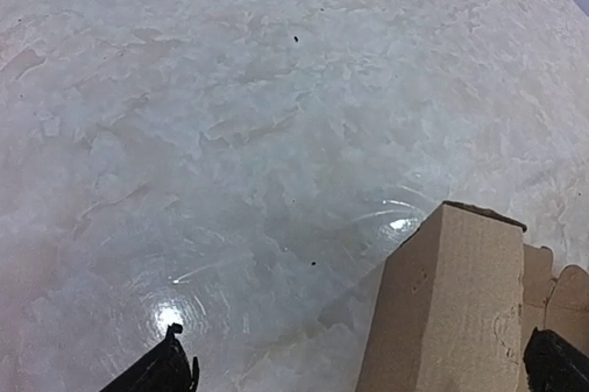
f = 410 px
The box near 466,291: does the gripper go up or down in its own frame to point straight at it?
down
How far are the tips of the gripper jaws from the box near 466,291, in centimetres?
9.6 cm
